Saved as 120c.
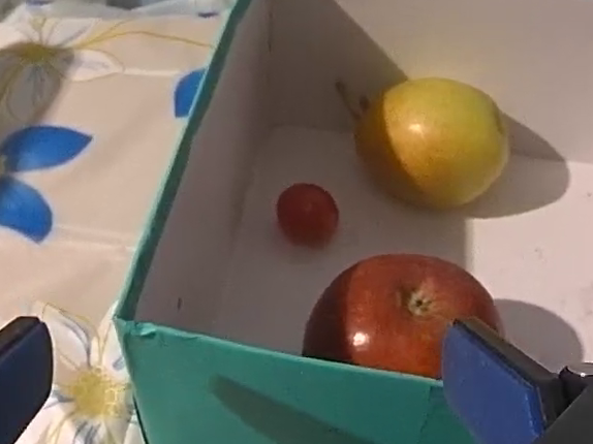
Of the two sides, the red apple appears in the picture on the right.
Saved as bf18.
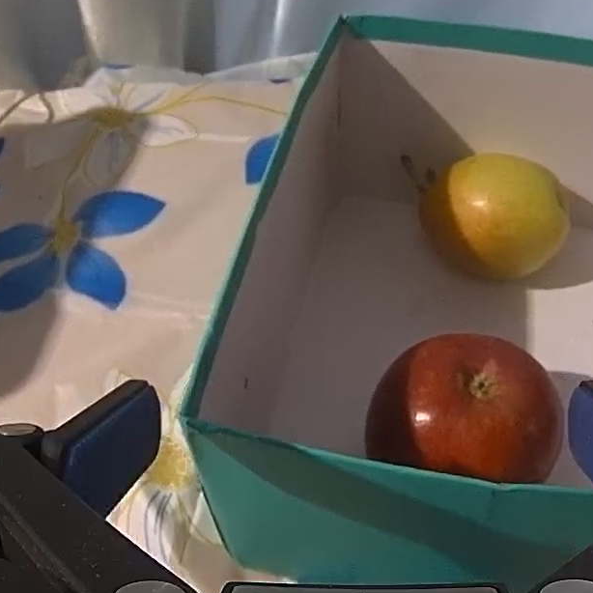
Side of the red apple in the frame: right.
